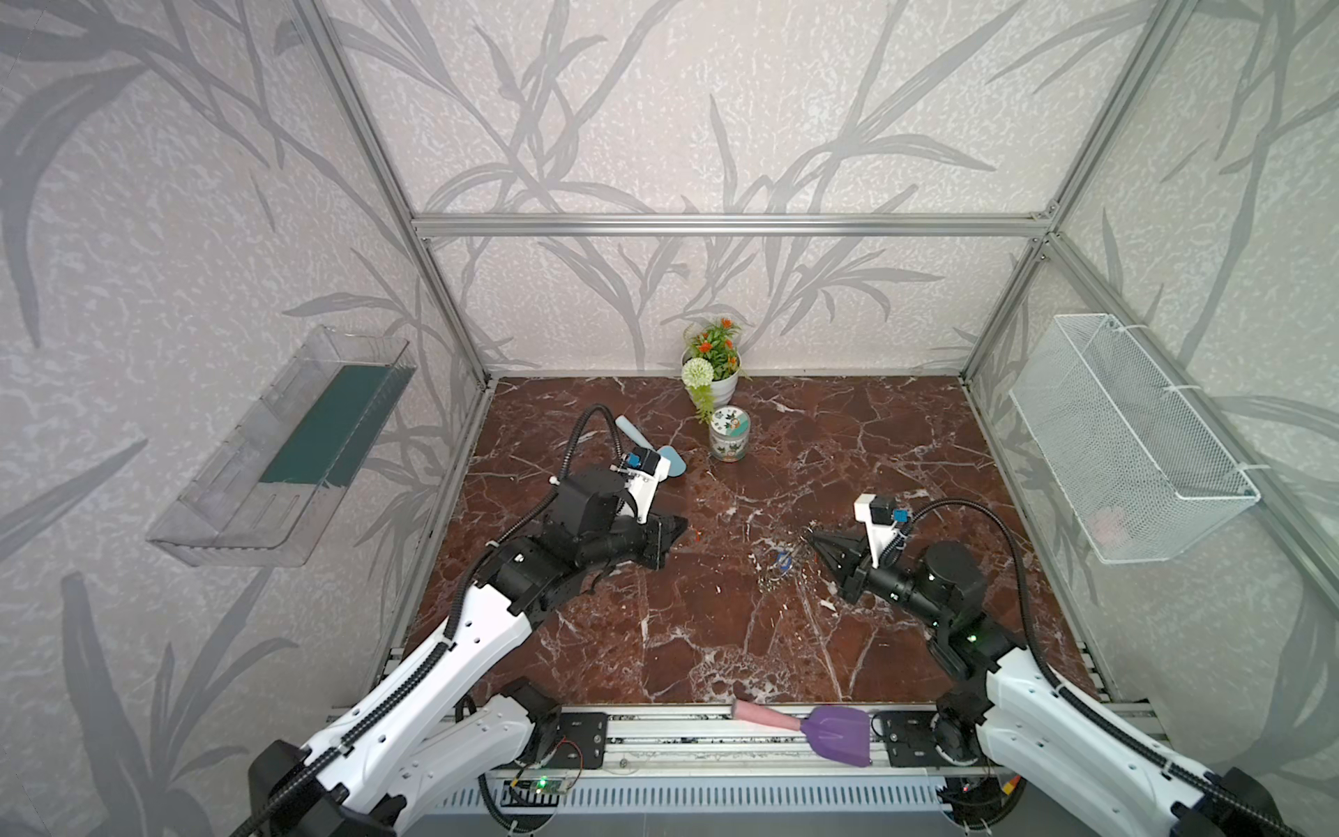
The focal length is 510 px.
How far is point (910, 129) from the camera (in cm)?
87.2
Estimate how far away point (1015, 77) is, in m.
0.809
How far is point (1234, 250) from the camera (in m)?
0.669
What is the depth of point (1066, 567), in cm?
96.7
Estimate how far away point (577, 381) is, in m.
1.236
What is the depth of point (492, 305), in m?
1.127
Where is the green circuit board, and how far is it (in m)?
(542, 791), 0.716 m
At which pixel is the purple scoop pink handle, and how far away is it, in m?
(842, 734), 0.753 m
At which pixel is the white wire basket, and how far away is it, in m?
(1139, 486), 0.783 m
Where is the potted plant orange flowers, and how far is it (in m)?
(711, 362), 1.065 m
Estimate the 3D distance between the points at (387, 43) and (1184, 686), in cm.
148.4
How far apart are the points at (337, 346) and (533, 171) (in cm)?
43.8
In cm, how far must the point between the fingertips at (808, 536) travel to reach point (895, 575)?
13.2
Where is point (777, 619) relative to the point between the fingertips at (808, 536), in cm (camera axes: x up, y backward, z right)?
-16.4, -10.9, -3.0
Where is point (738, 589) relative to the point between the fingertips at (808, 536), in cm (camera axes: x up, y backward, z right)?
-12.6, -14.3, -9.5
